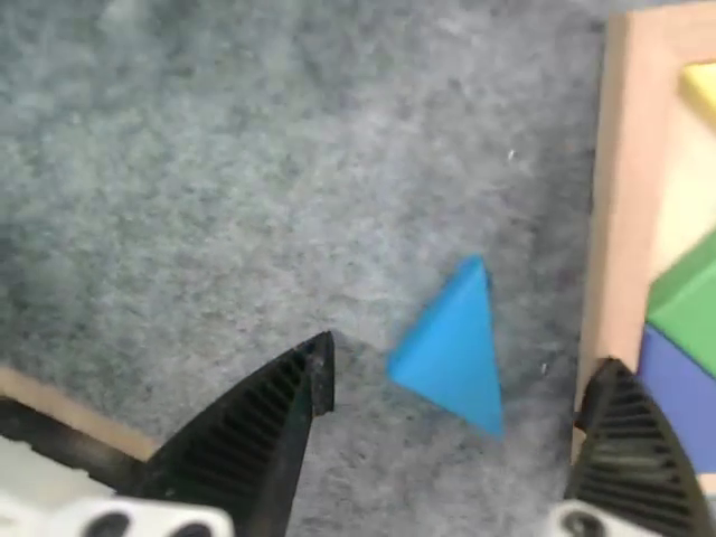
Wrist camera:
In this image, the depth of the surface at [496, 478] is roughly 14.3 centimetres.
The range from the camera to the surface at [686, 408] is 12.2 centimetres.
Comparing how far the surface at [330, 77] and the surface at [367, 508] are from the camera, the nearer is the surface at [330, 77].
Measured from the camera, the surface at [192, 86] is 9.7 centimetres away.
